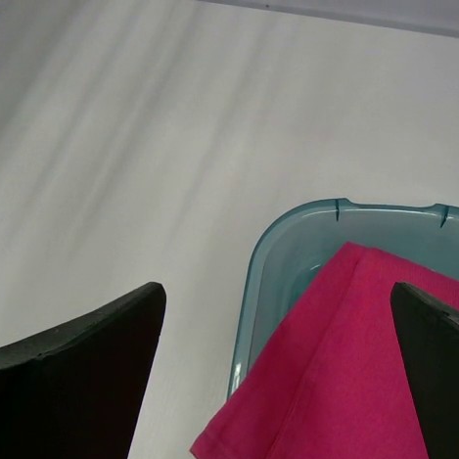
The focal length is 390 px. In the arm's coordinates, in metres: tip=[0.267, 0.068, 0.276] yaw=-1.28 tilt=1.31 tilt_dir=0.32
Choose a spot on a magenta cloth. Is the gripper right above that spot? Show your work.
Magenta cloth: pixel (322, 401)
Where the gripper would land: (298, 360)
Error right in the image ≈ 0.019 m
Error up in the image ≈ -0.034 m
Image right, in the arm's axes = (cos(yaw), sin(yaw)) = (cos(-1.28), sin(-1.28)) = (0.287, -0.958)
Image up, in the arm's axes = (-sin(yaw), cos(yaw)) = (0.958, 0.287)
Move = error right × image right + error up × image up = 0.019 × (0.287, -0.958) + (-0.034) × (0.958, 0.287) = (-0.027, -0.028) m
New position = tip + move = (0.267, 0.068) + (-0.027, -0.028) = (0.240, 0.040) m
Length of the move = √((-0.027)² + (-0.028)²) = 0.039 m
Lined up (within 0.02 m)? 0.039 ≥ 0.02, so no
